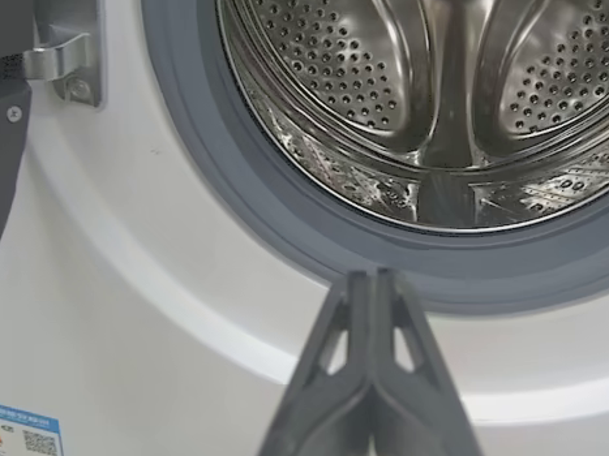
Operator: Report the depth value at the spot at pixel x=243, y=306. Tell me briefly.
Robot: The depth of the spot at pixel x=243, y=306 is 44.3cm.
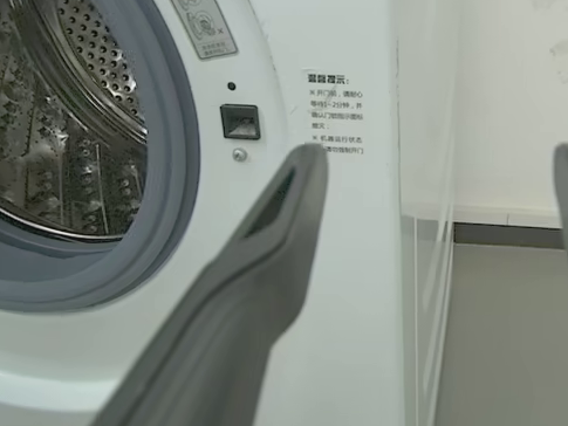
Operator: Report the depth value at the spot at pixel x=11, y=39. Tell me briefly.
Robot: The depth of the spot at pixel x=11, y=39 is 82.2cm.
